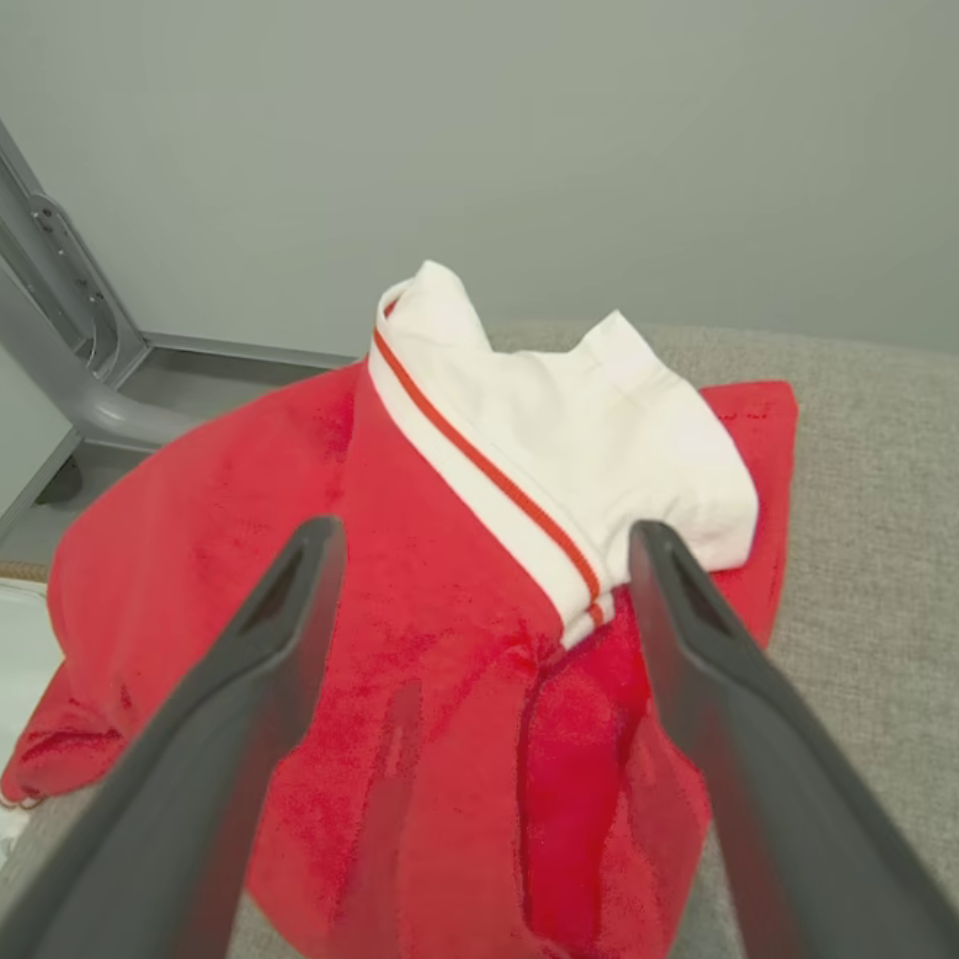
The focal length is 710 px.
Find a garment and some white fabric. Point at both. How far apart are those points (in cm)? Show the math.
Garment: at (480, 834), depth ≈ 11.8 cm
White fabric: at (584, 419), depth ≈ 19.1 cm
Gap across the image ≈ 8.4 cm
Depth gap = 19.1 − 11.8 = 7.3 cm
Total distance = √(gap across the image² + depth gap²) = √(8.4² + 7.3²) = 11.1 cm
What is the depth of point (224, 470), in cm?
19.8
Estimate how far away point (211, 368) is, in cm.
75.0
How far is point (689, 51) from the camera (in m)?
0.400
